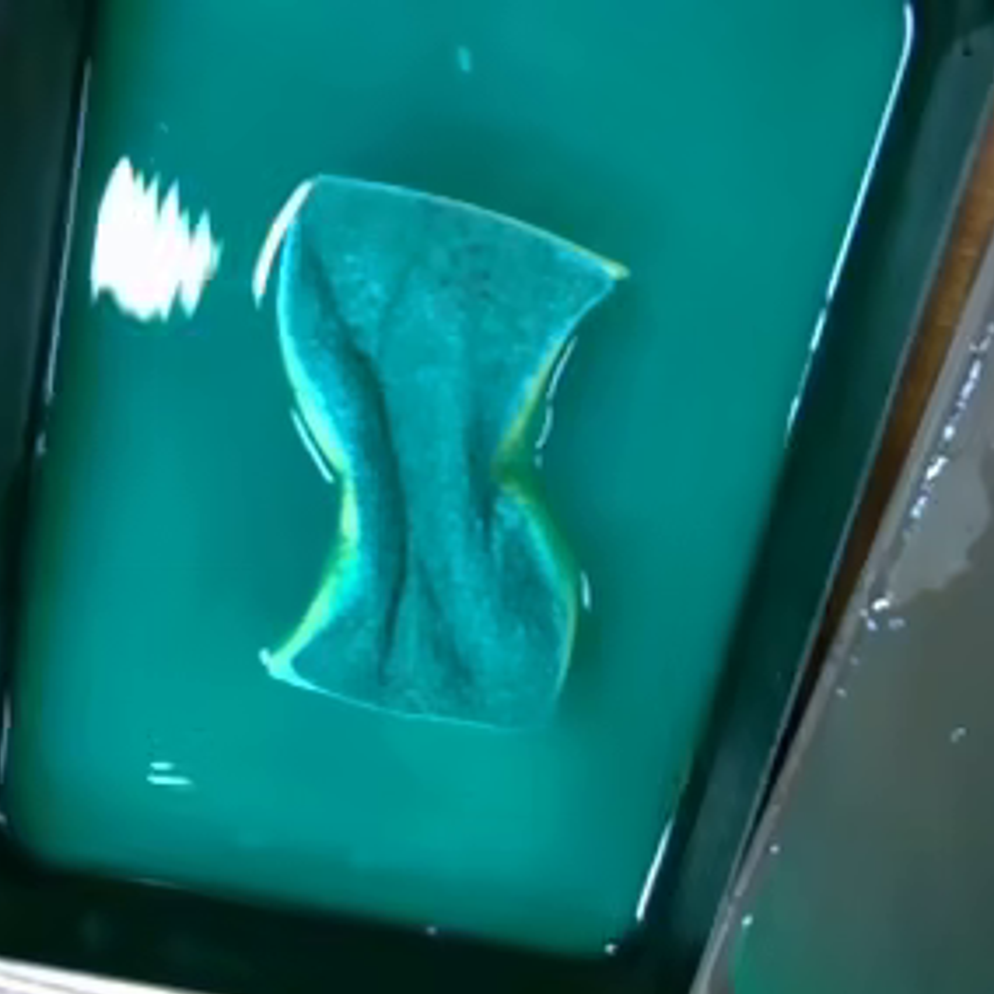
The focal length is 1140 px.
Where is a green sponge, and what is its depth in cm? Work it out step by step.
Location: (432, 299)
Edges: (392, 713), (459, 203)
Span in pixels = sqrt((459 - 392)^2 + (713 - 203)^2) = 514 px
Physical span ≈ 10.9 cm
Distance from the camera = focal length * physical span / span in pixels = 1140 * 10.9 / 514 = 24.2 cm
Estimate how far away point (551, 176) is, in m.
0.25
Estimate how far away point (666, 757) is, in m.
0.30
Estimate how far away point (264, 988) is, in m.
0.28
